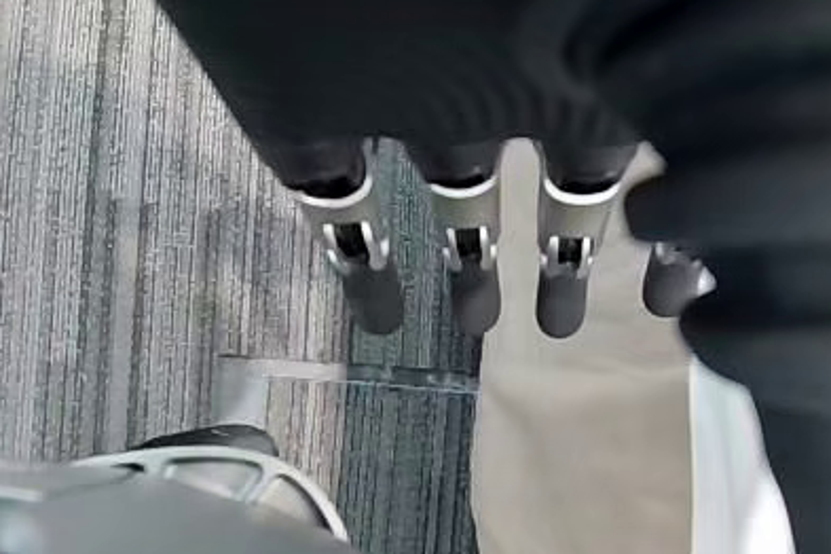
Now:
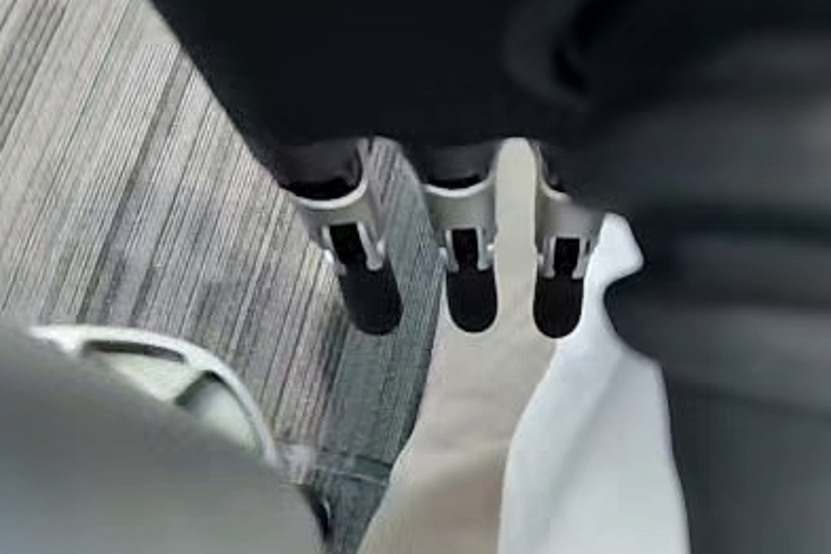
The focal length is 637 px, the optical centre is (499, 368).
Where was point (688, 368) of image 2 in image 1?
on the gripper
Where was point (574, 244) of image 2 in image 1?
on the gripper
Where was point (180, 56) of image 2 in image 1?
out of view
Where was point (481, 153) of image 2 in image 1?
on the gripper
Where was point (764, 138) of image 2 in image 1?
on the gripper
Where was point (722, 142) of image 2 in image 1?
on the gripper
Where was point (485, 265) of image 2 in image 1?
on the gripper
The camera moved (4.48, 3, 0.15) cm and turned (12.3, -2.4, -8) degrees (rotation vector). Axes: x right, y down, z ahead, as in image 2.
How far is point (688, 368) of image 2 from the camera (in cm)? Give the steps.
Same point in image 1: it moves with the camera, so can't triangulate
Depth by eye ≈ 6.1 cm
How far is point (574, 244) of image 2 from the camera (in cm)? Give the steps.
Same point in image 1: it moves with the camera, so can't triangulate
Depth by eye ≈ 15.1 cm
